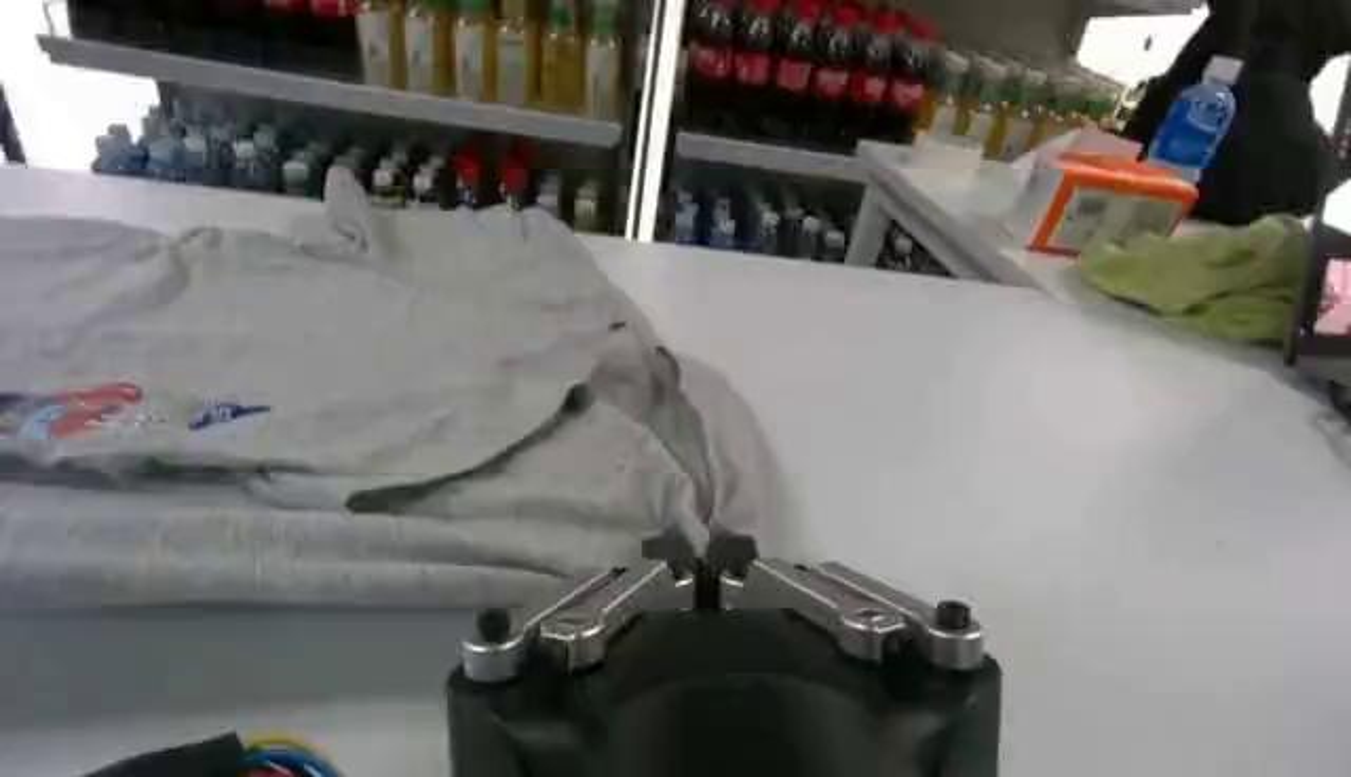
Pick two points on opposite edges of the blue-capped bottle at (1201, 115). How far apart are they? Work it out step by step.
Real size ≈ 6.4 cm
Opposite edges: (1177, 102), (1227, 129)
Size in pixels = sqrt((1227 - 1177)^2 + (129 - 102)^2) = 57 px
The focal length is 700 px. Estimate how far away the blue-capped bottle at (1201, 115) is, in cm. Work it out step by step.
Depth = focal length * real size / size in pixels = 700 * 6.4 / 57 = 78.6 cm
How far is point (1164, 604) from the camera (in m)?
0.293
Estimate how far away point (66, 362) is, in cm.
30.0
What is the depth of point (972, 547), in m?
0.304
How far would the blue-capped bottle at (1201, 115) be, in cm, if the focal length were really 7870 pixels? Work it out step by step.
Depth = focal length * real size / size in pixels = 7870 * 6.4 / 57 = 883.6 cm
